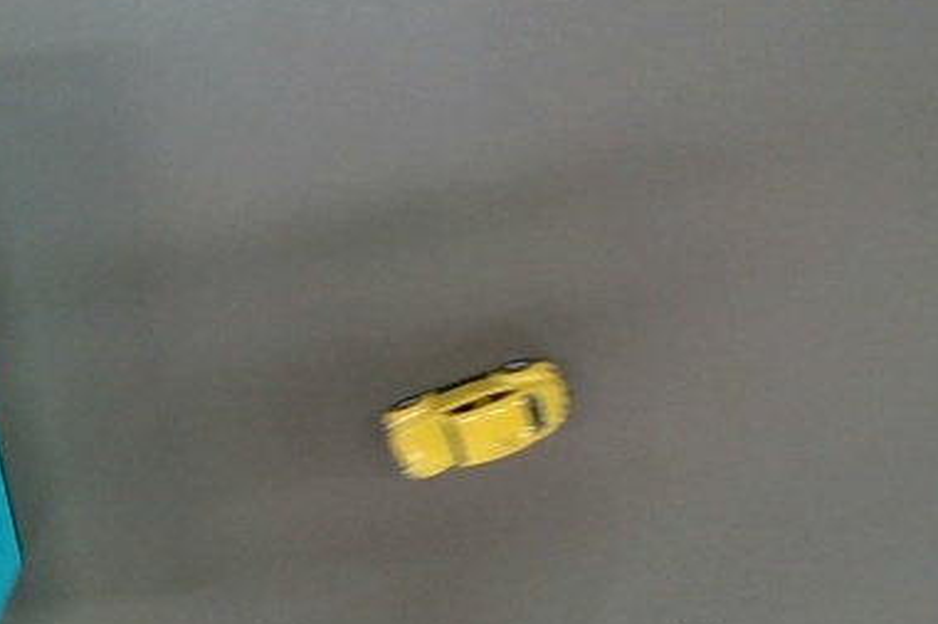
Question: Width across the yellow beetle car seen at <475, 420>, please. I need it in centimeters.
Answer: 4.8 centimeters

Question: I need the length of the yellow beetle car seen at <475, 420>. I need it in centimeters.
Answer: 10.6 centimeters

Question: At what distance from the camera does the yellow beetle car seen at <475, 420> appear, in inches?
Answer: 20.8 inches

